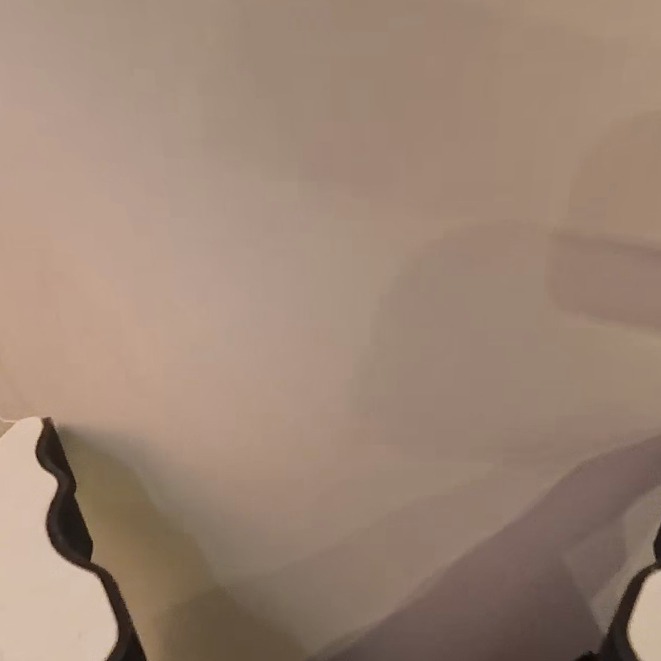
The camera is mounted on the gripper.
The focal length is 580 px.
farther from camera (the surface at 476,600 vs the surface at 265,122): the surface at 265,122
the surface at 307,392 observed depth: 5.3 in
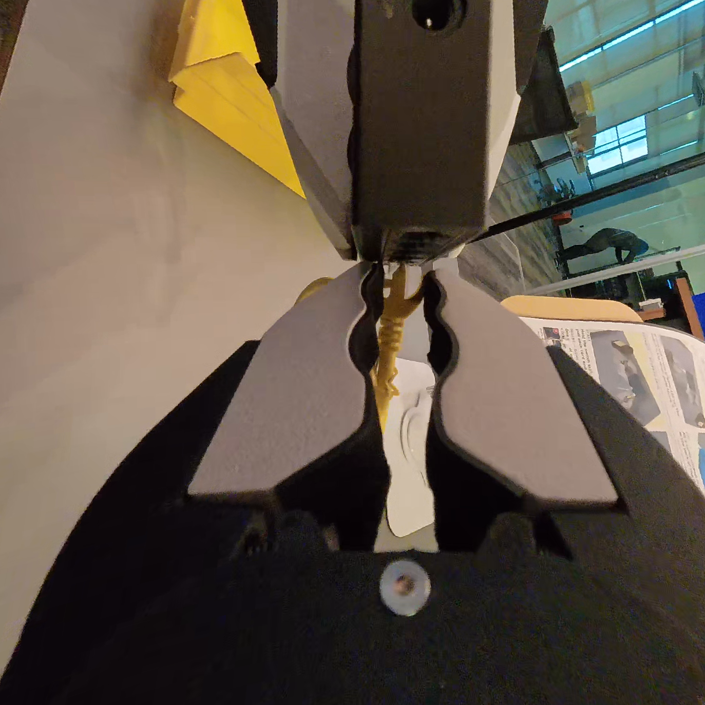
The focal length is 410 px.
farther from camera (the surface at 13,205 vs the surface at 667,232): the surface at 667,232
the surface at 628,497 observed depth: 2.4 in
